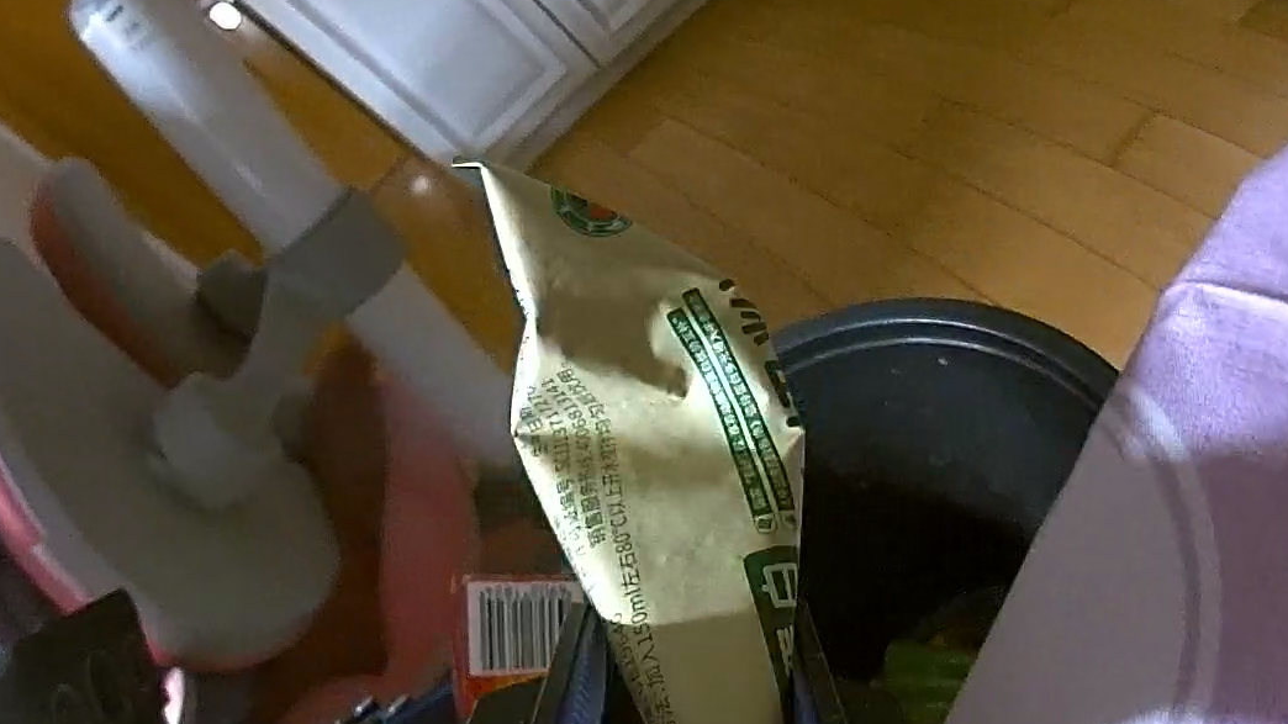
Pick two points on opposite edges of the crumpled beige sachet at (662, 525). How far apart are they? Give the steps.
Real span ≈ 4.1 cm
Endpoints: (568, 558), (801, 477)
Span in pixels = √((801 - 568)² + (558 - 477)²) = 247 px
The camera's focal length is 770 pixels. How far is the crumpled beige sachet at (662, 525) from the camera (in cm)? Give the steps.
Distance = focal length × real span / span in pixels = 770 × 4.1 / 247 = 12.8 cm
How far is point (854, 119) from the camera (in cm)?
110.9
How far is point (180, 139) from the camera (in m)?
0.429
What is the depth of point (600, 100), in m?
1.710
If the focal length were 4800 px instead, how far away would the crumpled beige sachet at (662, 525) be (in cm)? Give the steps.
Distance = focal length × real span / span in pixels = 4800 × 4.1 / 247 = 79.7 cm
